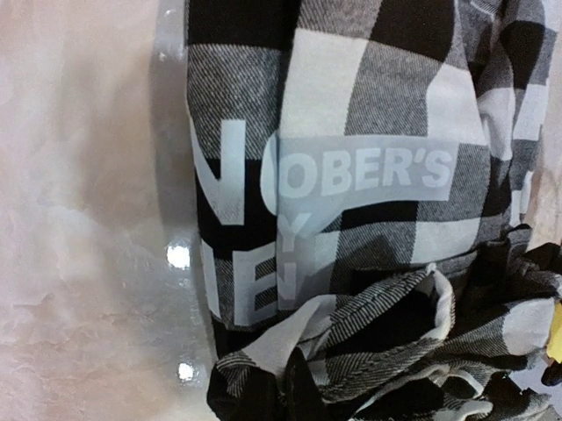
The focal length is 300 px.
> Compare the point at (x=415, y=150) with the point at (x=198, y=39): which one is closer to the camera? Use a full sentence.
Between the point at (x=415, y=150) and the point at (x=198, y=39), the one more in the foreground is the point at (x=198, y=39).
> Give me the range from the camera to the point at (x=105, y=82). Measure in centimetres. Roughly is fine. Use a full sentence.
The distance between the lens and the point at (x=105, y=82) is 9cm.
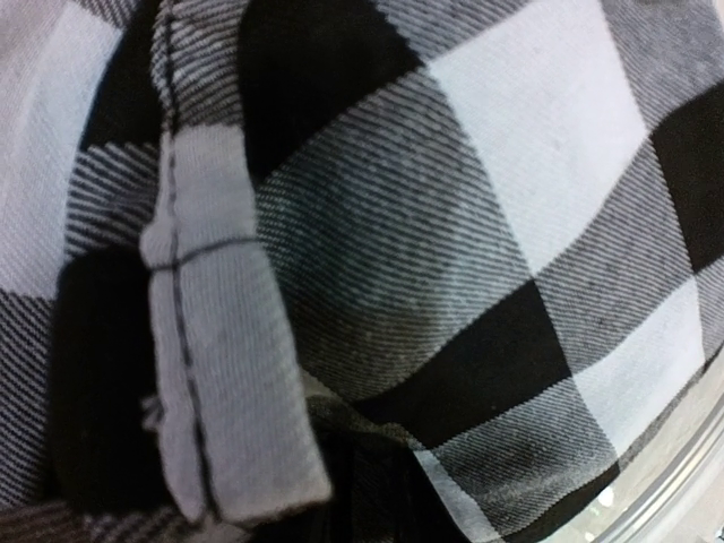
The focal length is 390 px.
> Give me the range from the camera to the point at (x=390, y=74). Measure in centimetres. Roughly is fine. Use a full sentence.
The distance between the lens and the point at (x=390, y=74) is 5cm.
